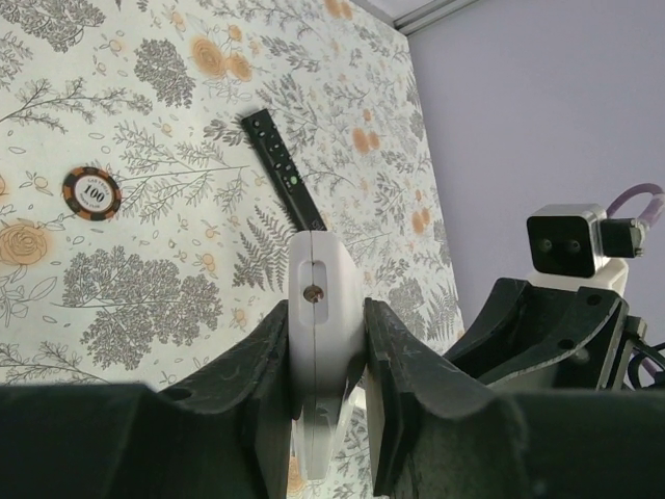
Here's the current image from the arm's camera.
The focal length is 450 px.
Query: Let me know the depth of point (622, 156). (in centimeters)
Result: 68.3
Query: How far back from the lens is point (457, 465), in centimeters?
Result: 4.8
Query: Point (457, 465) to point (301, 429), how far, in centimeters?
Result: 8.5
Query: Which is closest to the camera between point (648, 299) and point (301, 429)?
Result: point (301, 429)
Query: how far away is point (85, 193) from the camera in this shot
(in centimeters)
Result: 32.1
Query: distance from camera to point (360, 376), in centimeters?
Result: 11.8
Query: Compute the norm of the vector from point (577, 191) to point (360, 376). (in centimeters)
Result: 73.7
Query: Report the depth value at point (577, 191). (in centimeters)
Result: 72.5
